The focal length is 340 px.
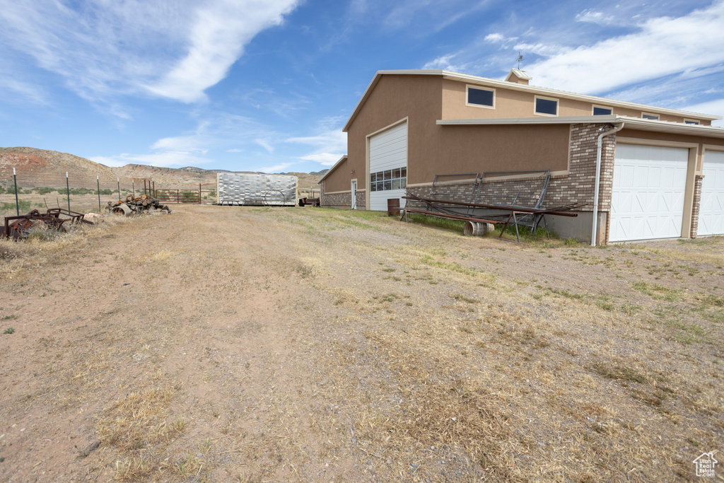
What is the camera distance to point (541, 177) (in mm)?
11234

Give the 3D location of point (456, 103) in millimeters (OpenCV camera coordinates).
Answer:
(4457, -6511, 15938)

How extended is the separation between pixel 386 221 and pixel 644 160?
30.5 ft

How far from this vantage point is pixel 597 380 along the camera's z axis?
2951 millimetres

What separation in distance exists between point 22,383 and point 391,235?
955cm

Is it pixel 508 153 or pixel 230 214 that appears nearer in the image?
pixel 508 153

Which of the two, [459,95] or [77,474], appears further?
[459,95]

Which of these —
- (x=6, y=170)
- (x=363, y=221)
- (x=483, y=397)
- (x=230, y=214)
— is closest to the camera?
(x=483, y=397)

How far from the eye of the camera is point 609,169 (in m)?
9.65

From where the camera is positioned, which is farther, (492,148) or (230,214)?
(230,214)

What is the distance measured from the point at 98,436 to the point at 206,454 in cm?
80

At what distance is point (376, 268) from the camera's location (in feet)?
22.5

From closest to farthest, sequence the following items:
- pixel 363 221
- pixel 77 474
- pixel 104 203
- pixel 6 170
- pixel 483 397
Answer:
pixel 77 474 < pixel 483 397 < pixel 363 221 < pixel 104 203 < pixel 6 170

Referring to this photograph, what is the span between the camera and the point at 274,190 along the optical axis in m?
30.1

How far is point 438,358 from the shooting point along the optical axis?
329 centimetres

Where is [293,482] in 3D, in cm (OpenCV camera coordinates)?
(-40, 141, 198)

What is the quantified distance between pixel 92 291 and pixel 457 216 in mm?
11530

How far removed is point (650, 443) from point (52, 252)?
10.5 meters

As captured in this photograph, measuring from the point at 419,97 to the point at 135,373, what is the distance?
1712cm

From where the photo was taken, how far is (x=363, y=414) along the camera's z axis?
254cm

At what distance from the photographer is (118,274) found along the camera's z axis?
20.5 feet

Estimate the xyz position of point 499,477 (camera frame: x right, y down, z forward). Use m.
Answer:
(0.80, 1.38, 1.97)

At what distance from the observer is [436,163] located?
16.0m
